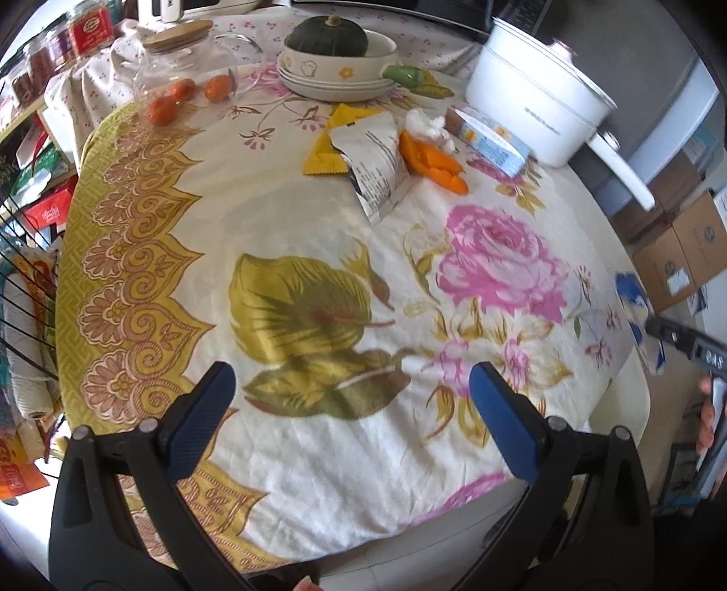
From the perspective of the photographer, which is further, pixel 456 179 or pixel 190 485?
pixel 456 179

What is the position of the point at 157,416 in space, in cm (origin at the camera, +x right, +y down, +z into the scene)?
(-13.3, 8.9, 14.2)

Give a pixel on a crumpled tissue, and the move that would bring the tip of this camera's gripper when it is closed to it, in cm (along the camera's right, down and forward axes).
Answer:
[425,124], offset (7.9, -20.6, 12.4)

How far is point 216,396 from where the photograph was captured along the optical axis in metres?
0.089

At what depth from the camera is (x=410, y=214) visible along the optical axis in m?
0.244

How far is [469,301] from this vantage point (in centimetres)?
21.7

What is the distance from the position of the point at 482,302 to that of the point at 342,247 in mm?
126

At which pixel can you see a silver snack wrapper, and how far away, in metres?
(376, 164), 0.222 metres

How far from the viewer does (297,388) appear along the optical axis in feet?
0.558

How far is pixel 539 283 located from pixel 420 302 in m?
0.137

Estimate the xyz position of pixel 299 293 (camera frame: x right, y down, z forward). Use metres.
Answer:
(-0.037, 0.005, 0.196)

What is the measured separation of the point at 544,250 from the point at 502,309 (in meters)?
0.111

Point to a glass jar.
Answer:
[181,59]

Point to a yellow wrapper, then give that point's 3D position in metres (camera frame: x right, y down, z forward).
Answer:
(327, 147), at (-0.023, -0.132, 0.243)

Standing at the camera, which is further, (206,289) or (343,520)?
(206,289)

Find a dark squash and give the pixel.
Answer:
[329, 36]

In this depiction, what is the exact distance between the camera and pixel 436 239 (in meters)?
0.237

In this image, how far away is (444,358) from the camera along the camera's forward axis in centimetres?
19.4

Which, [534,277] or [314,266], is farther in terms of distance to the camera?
[534,277]

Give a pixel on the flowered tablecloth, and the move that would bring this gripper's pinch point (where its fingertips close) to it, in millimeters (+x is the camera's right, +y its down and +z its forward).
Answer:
(317, 254), offset (-25, -59, 82)

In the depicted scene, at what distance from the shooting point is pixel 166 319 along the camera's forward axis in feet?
0.558

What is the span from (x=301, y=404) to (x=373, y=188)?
0.176 m

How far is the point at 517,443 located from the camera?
0.214ft
